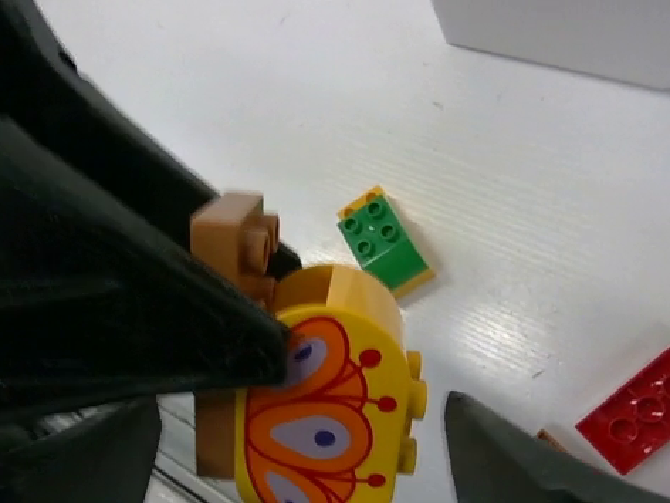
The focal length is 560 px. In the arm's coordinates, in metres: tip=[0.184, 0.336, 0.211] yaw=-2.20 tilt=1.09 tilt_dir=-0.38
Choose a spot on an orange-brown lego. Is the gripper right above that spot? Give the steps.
Orange-brown lego: pixel (232, 232)
Where the gripper would land: (300, 405)
Error right in the image ~ 0.009 m, ignoring height (the point only appears left of the landing spot because of the viewpoint)
Error up in the image ~ 0.032 m
Image right, in the arm's axes = (cos(yaw), sin(yaw)) = (cos(-2.20), sin(-2.20)) = (-0.589, -0.808)
Image up, in the arm's axes = (-sin(yaw), cos(yaw)) = (0.808, -0.589)
Move = error right * image right + error up * image up = 0.009 * (-0.589, -0.808) + 0.032 * (0.808, -0.589) = (0.021, -0.026) m
Goal = tip + move = (0.184, 0.336) + (0.021, -0.026) = (0.205, 0.310) m
Length of the move = sqrt(0.021**2 + (-0.026)**2) = 0.033 m
Lined up (within 0.02 m)? 0.033 >= 0.02, so no
